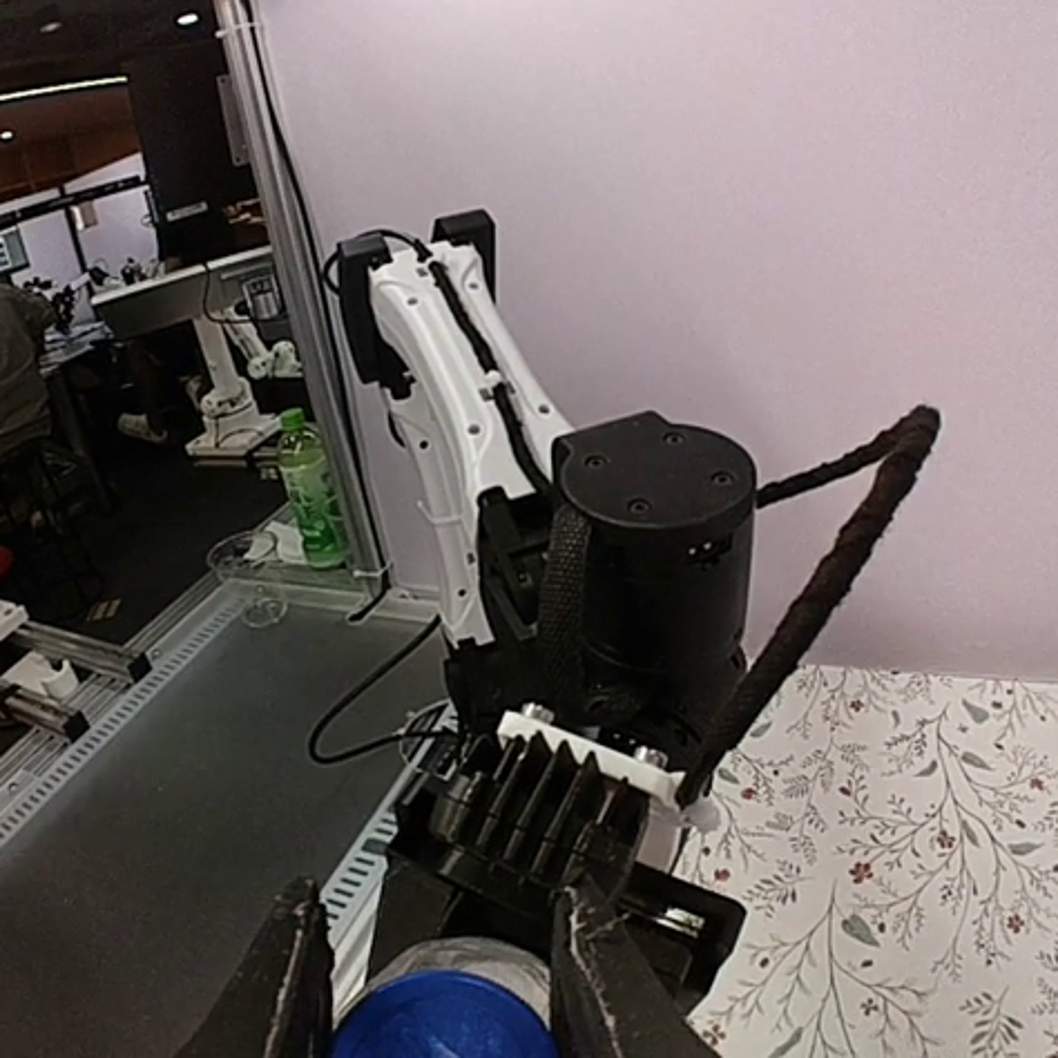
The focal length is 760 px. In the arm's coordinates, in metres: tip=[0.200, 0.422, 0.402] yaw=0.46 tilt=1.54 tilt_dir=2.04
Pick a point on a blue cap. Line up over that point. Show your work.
Blue cap: pixel (440, 1021)
Where the gripper would land: below the image
Error right in the image ~ -0.001 m
Error up in the image ~ -0.016 m, after correcting for the viewing angle (in raw pixels, the point is above the landing spot)
Image right, in the arm's axes = (cos(yaw), sin(yaw)) = (cos(0.46), sin(0.46)) = (0.896, 0.444)
Image up, in the arm's axes = (-sin(yaw), cos(yaw)) = (-0.444, 0.896)
Move = error right * image right + error up * image up = -0.001 * (0.896, 0.444) + (-0.016) * (-0.444, 0.896) = (0.006, -0.015) m
Goal = tip + move = (0.200, 0.422) + (0.006, -0.015) = (0.206, 0.407) m
Length of the move = sqrt(0.006**2 + (-0.015)**2) = 0.016 m
Already lined up (within 0.02 m)? 0.016 < 0.02, so yes
